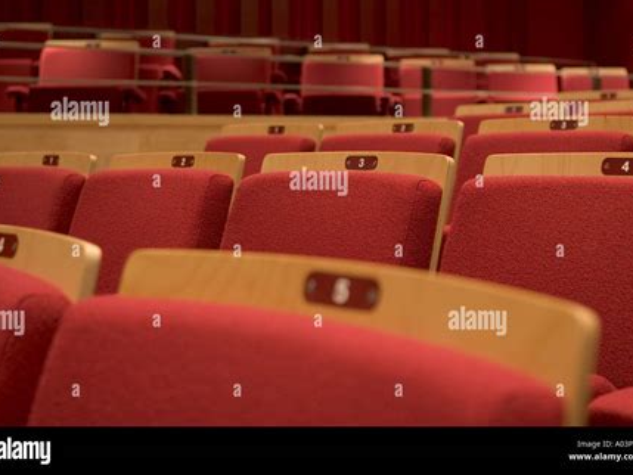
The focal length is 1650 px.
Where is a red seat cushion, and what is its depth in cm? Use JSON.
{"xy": [264, 372], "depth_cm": 148.7}
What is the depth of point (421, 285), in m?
1.522
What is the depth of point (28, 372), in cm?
170.2
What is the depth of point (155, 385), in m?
1.537
